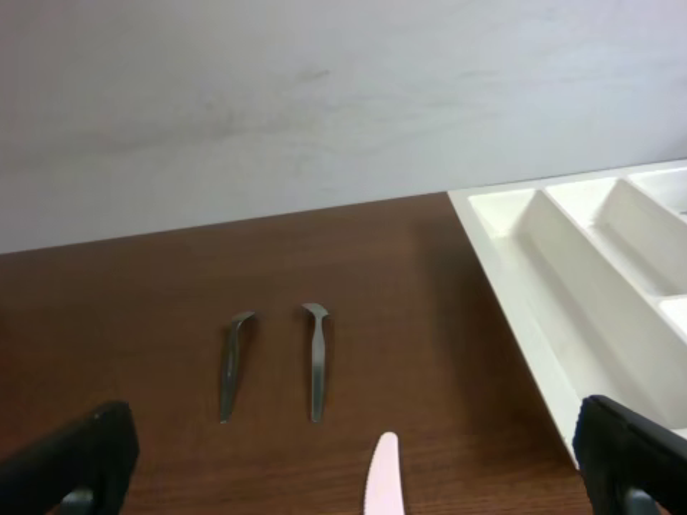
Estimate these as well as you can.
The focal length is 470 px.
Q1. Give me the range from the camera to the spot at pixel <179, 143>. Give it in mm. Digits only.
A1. 592

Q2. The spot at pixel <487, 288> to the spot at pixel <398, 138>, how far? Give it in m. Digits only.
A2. 0.255

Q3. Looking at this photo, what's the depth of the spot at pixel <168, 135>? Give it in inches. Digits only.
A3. 23.1

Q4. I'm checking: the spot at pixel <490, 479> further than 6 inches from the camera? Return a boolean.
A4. true

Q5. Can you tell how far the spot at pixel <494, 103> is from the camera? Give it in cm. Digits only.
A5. 56.5

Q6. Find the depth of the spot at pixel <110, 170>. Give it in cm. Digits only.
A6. 60.9

